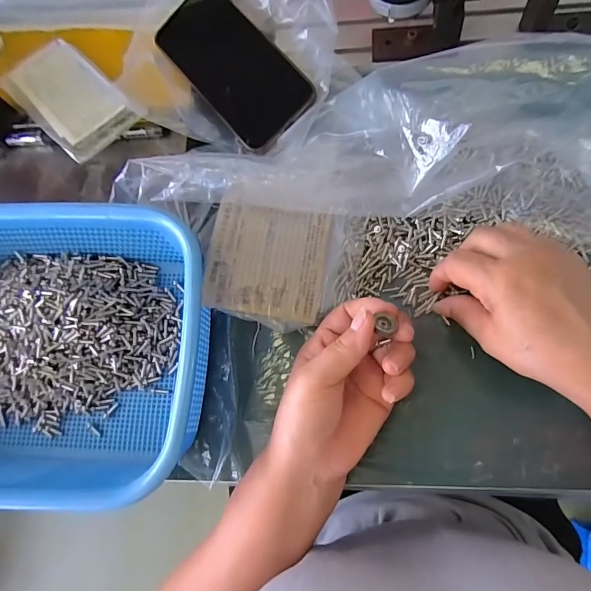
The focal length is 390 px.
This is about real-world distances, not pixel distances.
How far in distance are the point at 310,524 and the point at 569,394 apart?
0.194 m

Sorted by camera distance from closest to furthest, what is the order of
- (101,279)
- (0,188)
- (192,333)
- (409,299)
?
(192,333) → (409,299) → (101,279) → (0,188)

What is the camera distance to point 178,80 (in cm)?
39.0

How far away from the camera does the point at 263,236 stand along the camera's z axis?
0.324m

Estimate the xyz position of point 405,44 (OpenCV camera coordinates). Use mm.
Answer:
(97, -212, 347)

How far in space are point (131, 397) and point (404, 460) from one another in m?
0.231

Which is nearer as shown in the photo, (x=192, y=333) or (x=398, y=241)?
(x=192, y=333)

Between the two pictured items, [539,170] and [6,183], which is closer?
[539,170]

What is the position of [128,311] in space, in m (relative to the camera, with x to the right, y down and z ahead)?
(-0.136, 0.016, 0.341)

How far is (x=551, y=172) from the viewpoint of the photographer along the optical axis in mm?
312

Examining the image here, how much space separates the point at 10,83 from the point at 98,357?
0.281m

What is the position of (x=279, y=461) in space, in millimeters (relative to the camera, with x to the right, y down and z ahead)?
(-9, 113, 255)

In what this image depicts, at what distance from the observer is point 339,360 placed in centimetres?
24.6

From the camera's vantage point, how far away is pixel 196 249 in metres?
0.287

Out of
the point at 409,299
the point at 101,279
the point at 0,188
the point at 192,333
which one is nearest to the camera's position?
the point at 192,333

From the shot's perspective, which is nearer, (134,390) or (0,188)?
(134,390)

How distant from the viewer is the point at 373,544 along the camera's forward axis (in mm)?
259

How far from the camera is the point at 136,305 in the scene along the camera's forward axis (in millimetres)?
345

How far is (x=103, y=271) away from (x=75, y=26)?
26.4cm

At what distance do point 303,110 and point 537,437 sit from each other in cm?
32.7

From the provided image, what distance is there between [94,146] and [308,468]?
0.321 meters

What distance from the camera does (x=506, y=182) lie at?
322 millimetres

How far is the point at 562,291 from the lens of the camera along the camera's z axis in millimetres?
218
